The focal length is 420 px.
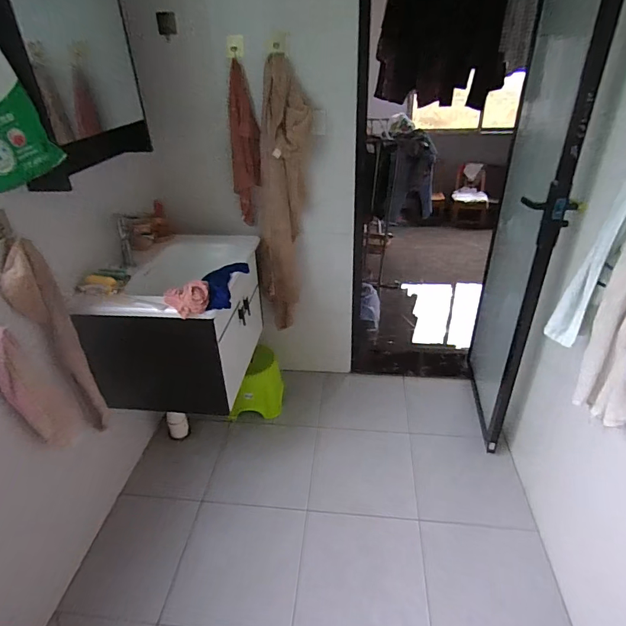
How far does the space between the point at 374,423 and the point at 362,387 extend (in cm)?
22.5

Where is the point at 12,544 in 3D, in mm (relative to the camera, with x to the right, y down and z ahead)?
(-820, 632, 1144)

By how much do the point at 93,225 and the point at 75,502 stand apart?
0.962 metres

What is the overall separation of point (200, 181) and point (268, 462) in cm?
115.6

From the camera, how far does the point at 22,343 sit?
109.1cm

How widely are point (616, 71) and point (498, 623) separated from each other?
148.8cm

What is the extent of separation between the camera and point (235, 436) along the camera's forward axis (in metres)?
1.828

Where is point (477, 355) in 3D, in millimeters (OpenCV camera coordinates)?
(738, 193, 1883)

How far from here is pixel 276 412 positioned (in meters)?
1.945

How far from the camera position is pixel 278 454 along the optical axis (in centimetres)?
173.8

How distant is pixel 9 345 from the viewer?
1061mm

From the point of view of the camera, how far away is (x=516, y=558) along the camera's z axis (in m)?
1.312

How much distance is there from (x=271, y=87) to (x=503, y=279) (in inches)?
41.19

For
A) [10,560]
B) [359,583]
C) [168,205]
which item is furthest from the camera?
[168,205]

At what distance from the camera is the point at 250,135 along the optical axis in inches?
60.48

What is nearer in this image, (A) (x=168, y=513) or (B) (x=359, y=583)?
(B) (x=359, y=583)

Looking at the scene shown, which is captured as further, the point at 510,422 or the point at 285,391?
the point at 285,391

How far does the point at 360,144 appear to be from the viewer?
1.595 m

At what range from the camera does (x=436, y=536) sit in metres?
1.385

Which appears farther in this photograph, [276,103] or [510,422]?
[510,422]

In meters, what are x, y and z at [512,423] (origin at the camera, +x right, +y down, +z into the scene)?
(0.779, 0.434, 1.640)

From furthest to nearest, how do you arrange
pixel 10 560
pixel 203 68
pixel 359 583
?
pixel 203 68, pixel 359 583, pixel 10 560

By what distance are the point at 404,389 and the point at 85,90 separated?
5.952 feet
